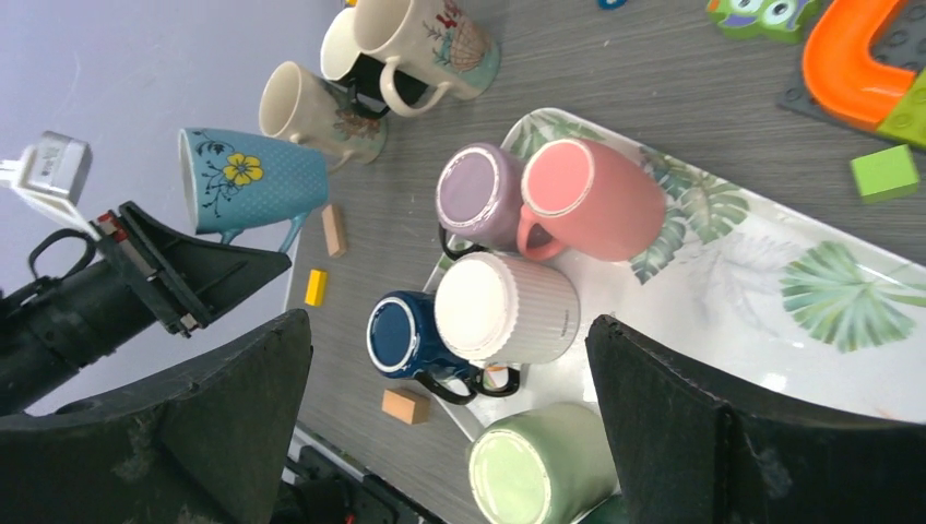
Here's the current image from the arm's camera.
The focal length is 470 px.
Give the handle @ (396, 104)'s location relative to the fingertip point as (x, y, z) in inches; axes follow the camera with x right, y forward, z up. -2.1, 11.8, 6.8
